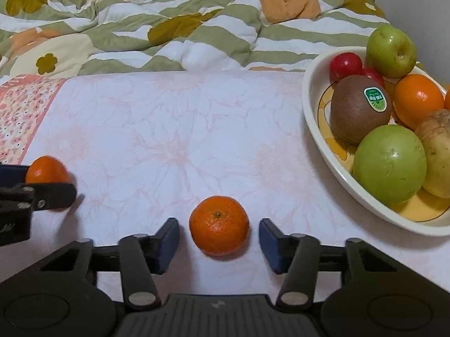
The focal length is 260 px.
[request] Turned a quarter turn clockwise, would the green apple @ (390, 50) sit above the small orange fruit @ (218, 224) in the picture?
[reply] no
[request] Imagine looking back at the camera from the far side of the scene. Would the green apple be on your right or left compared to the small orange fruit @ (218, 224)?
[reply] left
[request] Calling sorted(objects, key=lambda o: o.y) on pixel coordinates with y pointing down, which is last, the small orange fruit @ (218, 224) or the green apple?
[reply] the small orange fruit
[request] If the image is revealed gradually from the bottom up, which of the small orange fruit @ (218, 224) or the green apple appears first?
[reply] the small orange fruit
